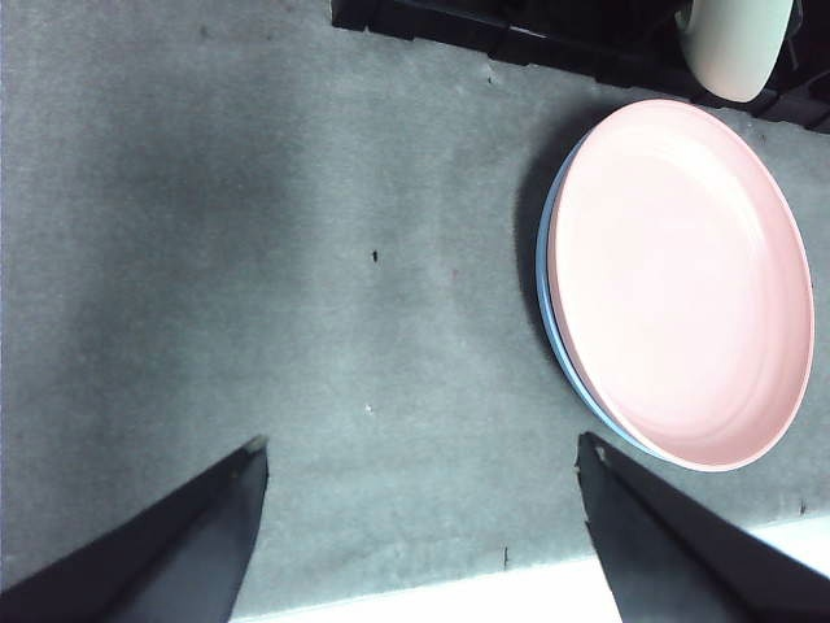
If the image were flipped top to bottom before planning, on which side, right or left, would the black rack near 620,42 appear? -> Right
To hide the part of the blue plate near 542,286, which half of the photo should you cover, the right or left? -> Right
